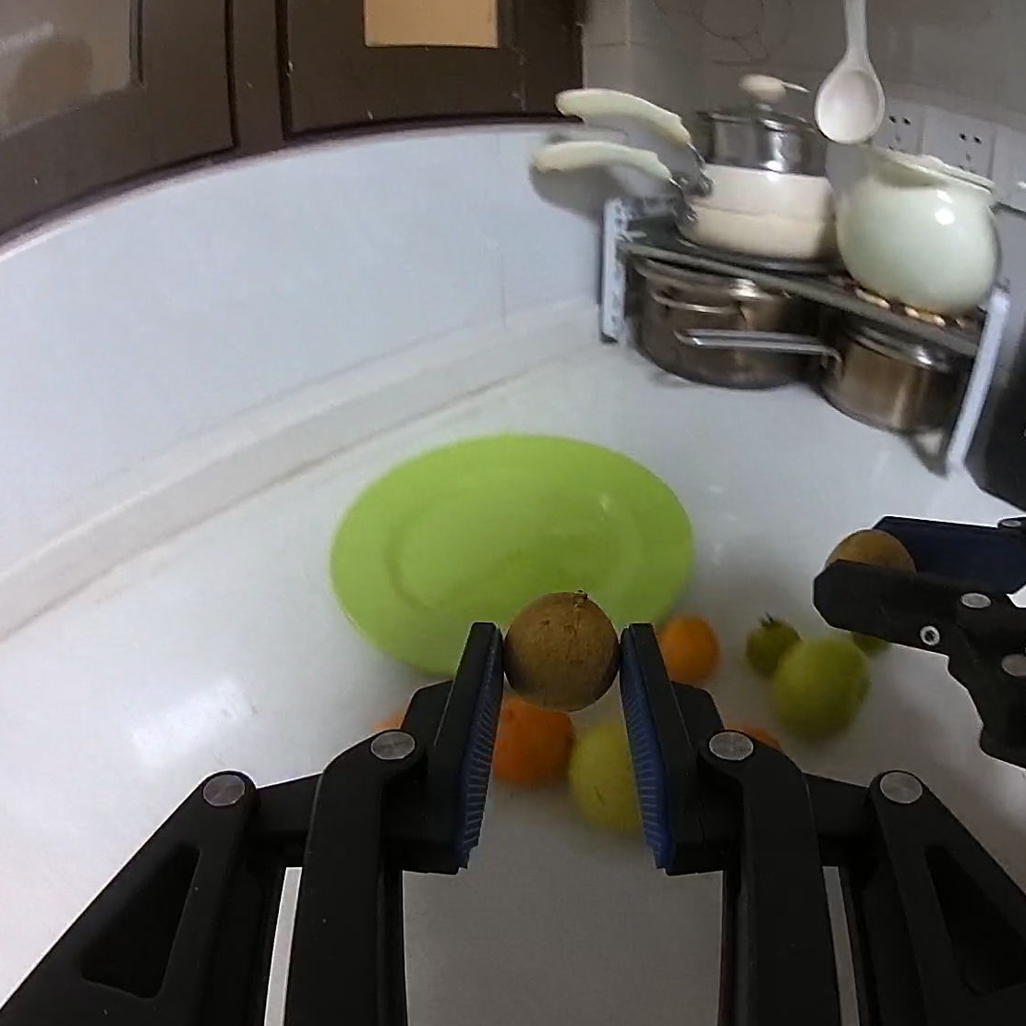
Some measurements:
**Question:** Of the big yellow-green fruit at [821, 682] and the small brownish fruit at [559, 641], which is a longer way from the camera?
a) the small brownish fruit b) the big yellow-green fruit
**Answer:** b

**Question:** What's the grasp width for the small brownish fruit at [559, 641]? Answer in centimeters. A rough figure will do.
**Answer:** 2 cm

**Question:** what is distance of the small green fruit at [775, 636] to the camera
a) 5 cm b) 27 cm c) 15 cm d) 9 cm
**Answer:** b

